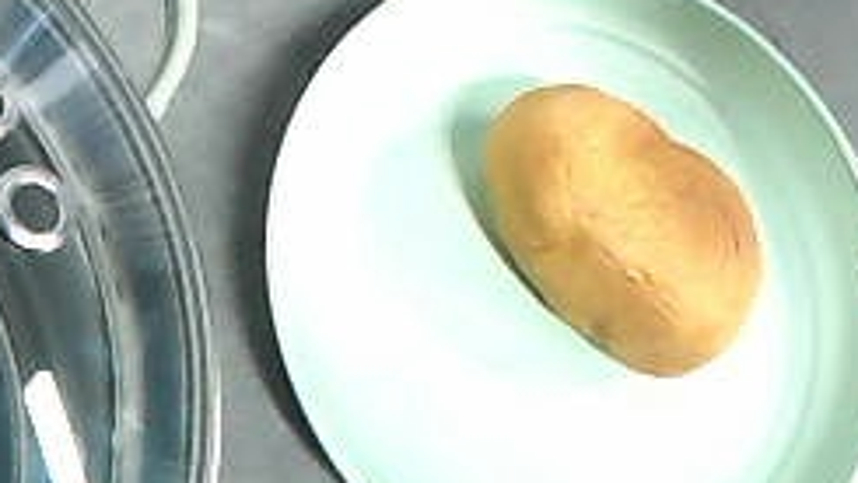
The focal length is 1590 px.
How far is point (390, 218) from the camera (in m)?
0.477
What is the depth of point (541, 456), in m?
0.473
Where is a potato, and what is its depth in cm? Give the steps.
Pixel: (628, 229)
Edges: (492, 131), (744, 320)
Span in the image = √((744 − 492)² + (320 − 131)²) = 315 px
Actual span ≈ 9.2 cm
Distance = focal length × actual span ÷ span in the image = 1590 × 9.2 ÷ 315 = 46.4 cm
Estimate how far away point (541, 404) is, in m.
0.477
